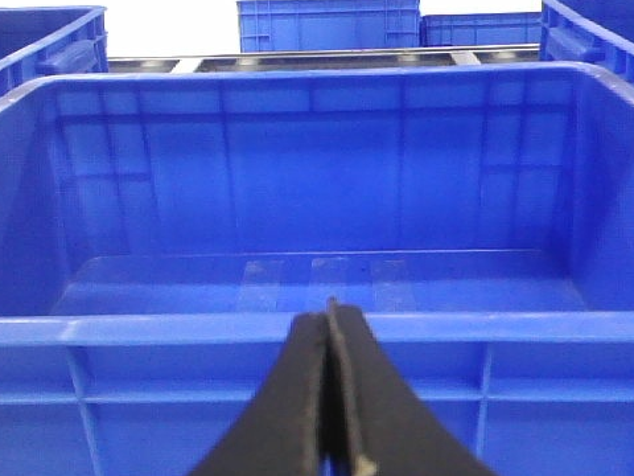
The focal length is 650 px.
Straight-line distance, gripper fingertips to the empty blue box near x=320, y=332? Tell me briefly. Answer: The gap from the gripper tips to the empty blue box near x=320, y=332 is around 0.017m.
